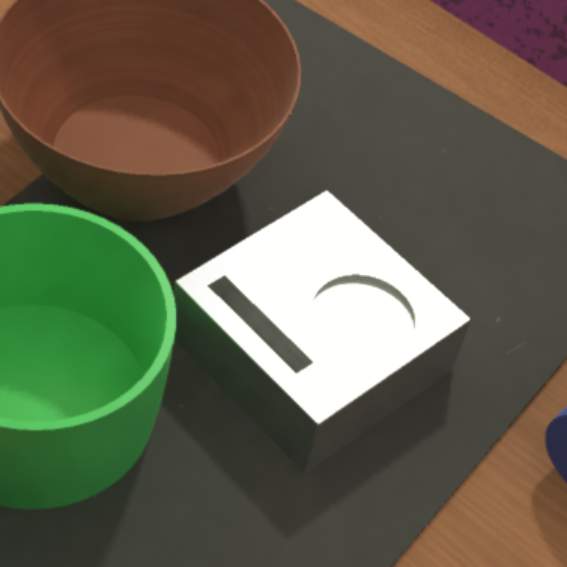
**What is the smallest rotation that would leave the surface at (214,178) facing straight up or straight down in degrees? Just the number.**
77

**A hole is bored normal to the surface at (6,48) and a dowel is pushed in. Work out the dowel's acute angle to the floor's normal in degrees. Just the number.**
74

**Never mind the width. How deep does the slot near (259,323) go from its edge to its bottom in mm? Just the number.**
16

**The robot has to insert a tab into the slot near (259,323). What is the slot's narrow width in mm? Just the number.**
11

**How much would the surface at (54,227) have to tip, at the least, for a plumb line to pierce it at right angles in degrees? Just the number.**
89

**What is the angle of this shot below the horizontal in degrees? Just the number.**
51

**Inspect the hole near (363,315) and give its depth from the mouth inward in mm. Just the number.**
4

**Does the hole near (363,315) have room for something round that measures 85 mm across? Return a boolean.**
False

